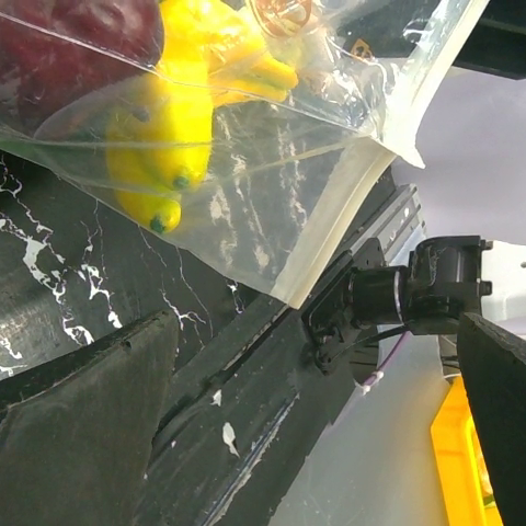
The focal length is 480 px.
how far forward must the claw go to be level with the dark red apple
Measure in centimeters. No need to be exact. I'd say 4 centimetres.
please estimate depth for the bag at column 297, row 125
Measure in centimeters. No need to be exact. About 14 centimetres from the camera.
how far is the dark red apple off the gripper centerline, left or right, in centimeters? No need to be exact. 8 centimetres to the left to line up with the dark red apple.
